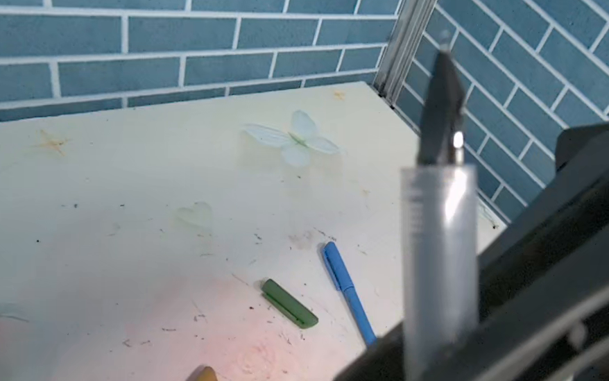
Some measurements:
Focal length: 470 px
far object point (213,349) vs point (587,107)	point (587,107)
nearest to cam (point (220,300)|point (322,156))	point (220,300)
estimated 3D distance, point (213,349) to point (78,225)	15.2 cm
